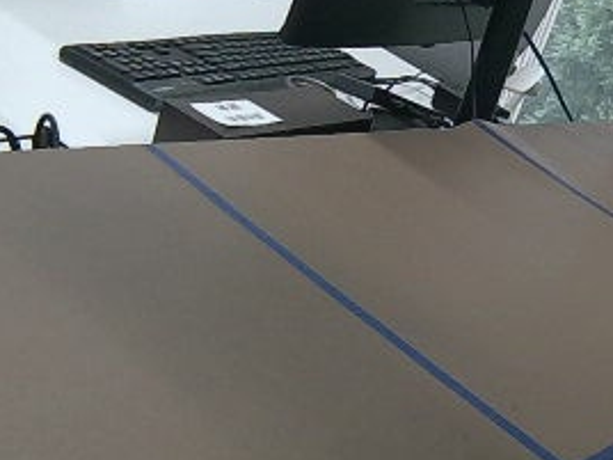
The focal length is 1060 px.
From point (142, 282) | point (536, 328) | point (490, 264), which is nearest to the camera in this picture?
point (142, 282)

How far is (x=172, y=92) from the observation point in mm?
1148

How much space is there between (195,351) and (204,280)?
0.077m

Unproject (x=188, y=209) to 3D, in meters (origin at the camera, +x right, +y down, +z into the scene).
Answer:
(-0.076, -0.013, 0.716)

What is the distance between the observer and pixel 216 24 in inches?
58.38

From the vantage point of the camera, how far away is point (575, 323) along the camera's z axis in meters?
0.727

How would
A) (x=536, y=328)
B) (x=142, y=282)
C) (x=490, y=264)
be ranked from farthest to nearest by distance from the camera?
(x=490, y=264) > (x=536, y=328) > (x=142, y=282)

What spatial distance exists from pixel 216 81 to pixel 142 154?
0.461 meters

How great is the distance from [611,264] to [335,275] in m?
0.278

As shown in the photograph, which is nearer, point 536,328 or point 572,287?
point 536,328

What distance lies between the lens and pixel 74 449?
1.564ft

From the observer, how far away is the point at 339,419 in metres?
0.548

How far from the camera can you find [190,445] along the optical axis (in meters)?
0.500

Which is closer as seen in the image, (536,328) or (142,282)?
(142,282)

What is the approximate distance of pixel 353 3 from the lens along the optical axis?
101.6 centimetres

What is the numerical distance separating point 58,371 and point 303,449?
120 mm

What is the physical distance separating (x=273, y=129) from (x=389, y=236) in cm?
27.0

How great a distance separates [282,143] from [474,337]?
27.1 centimetres

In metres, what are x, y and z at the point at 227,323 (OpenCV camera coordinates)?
(-0.043, 0.052, 0.602)

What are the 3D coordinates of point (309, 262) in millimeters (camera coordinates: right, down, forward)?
(3, 21, 697)

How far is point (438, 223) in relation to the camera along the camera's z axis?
81.8 centimetres

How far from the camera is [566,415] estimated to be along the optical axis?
61.4 cm
